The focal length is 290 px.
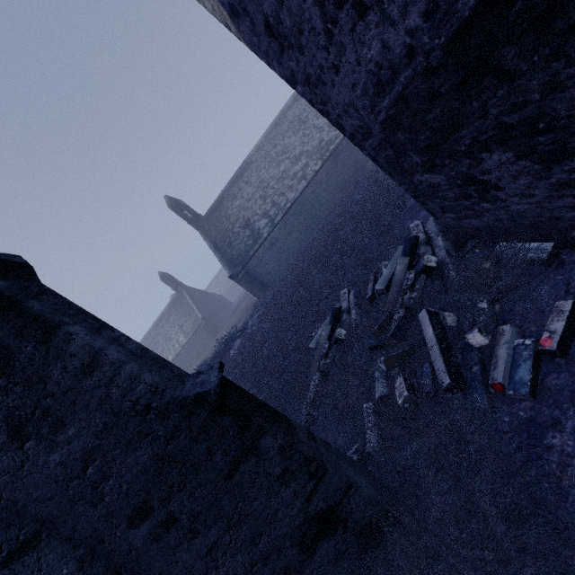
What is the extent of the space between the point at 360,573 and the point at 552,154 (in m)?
3.54

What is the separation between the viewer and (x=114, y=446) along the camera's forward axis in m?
1.92

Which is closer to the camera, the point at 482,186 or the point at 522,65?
the point at 522,65

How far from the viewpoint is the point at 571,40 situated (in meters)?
1.51

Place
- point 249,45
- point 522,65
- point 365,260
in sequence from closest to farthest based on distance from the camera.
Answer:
1. point 522,65
2. point 249,45
3. point 365,260

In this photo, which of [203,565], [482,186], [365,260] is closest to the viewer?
[203,565]

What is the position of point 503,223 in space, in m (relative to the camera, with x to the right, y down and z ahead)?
(2.55, -0.76, 3.40)

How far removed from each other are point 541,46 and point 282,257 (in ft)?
72.9

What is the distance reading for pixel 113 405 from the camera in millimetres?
1919

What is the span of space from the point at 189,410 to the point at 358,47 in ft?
10.9

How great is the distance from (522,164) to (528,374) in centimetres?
180

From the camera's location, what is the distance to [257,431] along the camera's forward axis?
2133 mm

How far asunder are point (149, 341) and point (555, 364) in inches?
2034

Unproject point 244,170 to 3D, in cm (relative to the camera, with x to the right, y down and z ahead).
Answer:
(-411, -1129, 2769)

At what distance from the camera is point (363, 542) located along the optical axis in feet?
7.52

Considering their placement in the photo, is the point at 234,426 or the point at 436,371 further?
the point at 436,371

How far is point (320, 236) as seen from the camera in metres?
16.0

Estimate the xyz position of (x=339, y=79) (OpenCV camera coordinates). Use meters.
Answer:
(0.57, -2.29, 3.17)

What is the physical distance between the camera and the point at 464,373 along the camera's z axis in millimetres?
2969

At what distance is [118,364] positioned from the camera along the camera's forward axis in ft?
6.36

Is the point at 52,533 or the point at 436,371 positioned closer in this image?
the point at 52,533

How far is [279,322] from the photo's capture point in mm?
10117

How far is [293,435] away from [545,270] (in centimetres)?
317
